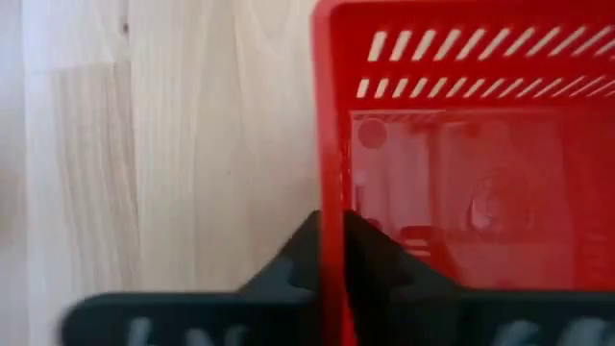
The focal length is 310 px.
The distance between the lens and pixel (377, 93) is 11.8 centimeters.
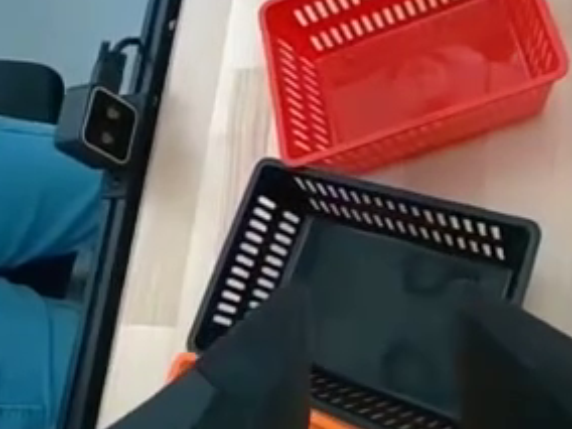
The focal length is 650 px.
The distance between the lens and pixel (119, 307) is 43.8 centimeters.
